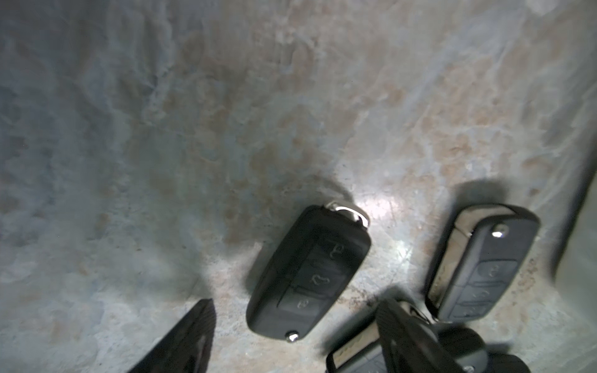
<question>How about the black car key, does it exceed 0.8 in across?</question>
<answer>Yep</answer>
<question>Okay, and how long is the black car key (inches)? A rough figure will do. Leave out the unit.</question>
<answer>3</answer>
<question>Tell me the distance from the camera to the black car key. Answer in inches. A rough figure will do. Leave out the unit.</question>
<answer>3</answer>
